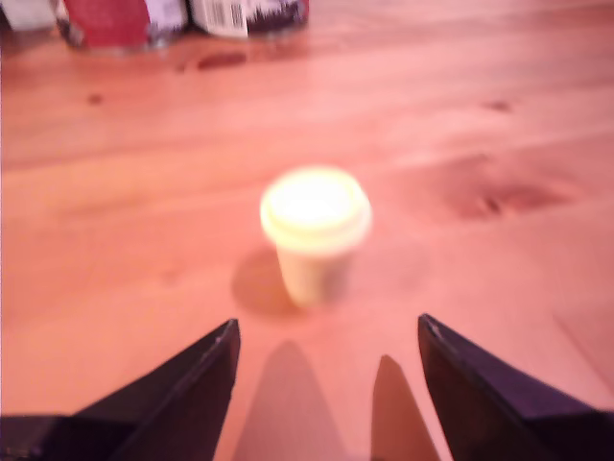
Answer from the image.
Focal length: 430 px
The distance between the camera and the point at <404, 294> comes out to 163 mm.
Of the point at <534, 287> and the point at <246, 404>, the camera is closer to the point at <246, 404>.
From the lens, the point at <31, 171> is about 222 mm away.
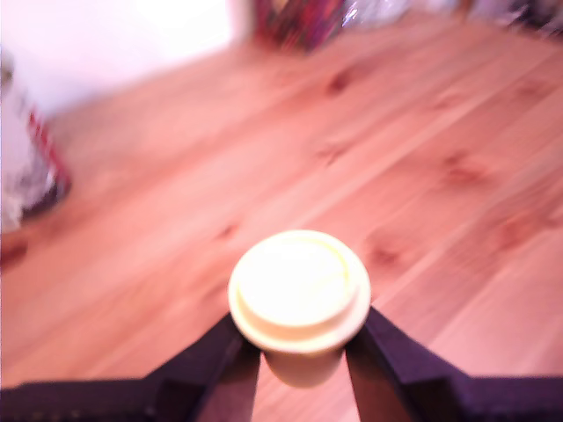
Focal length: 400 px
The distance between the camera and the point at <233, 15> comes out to 597 mm.
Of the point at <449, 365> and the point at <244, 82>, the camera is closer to the point at <449, 365>.
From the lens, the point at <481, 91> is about 483 mm away.
